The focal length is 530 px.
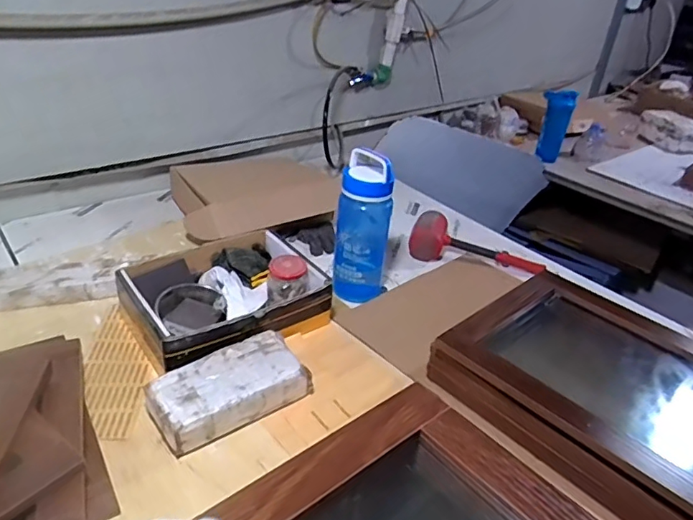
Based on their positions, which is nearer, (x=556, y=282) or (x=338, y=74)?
(x=556, y=282)

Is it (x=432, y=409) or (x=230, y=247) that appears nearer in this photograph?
(x=432, y=409)

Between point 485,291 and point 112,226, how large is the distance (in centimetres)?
89.0

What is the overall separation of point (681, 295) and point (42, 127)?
7.270ft

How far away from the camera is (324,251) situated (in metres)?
1.224

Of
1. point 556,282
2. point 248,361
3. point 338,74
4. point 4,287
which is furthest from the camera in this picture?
point 338,74

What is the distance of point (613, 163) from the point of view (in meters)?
1.998

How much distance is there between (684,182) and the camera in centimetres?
190.0

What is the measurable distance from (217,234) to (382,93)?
993mm

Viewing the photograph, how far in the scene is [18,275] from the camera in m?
0.929

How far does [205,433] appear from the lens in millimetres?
690

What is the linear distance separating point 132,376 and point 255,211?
48.9 centimetres

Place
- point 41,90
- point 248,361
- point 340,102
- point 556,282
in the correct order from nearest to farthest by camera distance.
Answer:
1. point 248,361
2. point 556,282
3. point 41,90
4. point 340,102

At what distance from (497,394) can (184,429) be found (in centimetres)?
44.3

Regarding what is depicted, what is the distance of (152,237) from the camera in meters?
1.206

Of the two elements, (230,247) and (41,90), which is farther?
(41,90)

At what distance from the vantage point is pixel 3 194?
1188mm

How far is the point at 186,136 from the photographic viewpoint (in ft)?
4.576

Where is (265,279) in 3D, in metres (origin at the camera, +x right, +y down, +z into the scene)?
(-0.147, 0.035, 0.949)

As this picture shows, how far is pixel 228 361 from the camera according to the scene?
2.504ft

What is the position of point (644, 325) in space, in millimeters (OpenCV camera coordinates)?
(525, 116, 934)

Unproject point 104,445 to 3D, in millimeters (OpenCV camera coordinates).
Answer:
(-317, 243, 684)

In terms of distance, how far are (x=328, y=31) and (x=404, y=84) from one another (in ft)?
1.192
